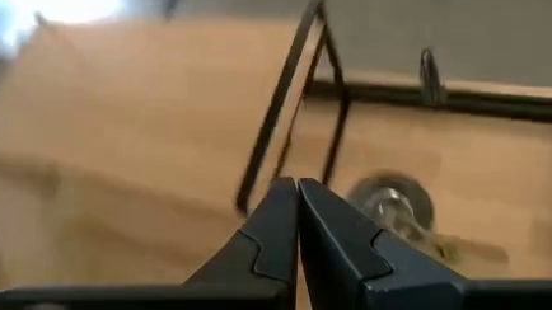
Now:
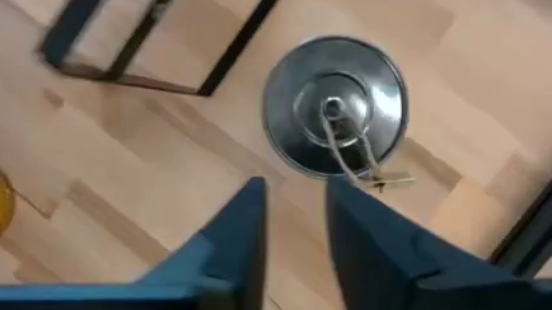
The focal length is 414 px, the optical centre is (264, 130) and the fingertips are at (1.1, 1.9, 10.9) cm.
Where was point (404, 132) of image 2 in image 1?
[435, 221]
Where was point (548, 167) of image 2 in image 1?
out of view
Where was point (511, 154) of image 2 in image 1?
[531, 220]
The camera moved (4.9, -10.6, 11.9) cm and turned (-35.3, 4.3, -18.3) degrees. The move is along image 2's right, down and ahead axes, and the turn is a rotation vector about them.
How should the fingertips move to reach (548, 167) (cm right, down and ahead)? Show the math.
Match in image 1: out of view, so can't triangulate
Depth by eye ≈ 27.9 cm
Right of the camera ≈ 19.4 cm
Down from the camera ≈ 2.5 cm
Offset = (right, down, depth) - fingertips = (19.4, 2.5, 27.9) - (1.1, 1.9, 10.9) = (18.3, 0.6, 17.0) cm
Would the fingertips close on that exact spot? no
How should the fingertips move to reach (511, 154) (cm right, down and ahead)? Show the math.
Match in image 1: (531, 220)
Lens distortion: small
Without the rotation = (531, 220) rotated by (35.3, -4.3, 18.3) degrees = (490, 36)
Shift in y = 36 - 154 = -118 px
Pixels from centre = 36 - 130 = -94 px
Depth = (focal length · move down - pixels from centre · move ahead) / shift = (414 · (-10.6) - (-94) · 11.9) / (-118) = (-4388.4 - (-1118.6)) / (-118) = -3269.8 / (-118) = 27.7 cm
Right of the camera ≈ 16.7 cm
Down from the camera ≈ 1.6 cm
Offset = (right, down, depth) - fingertips = (16.7, 1.6, 27.7) - (1.1, 1.9, 10.9) = (15.6, -0.3, 16.8) cm
Would the fingertips close on that exact spot? no
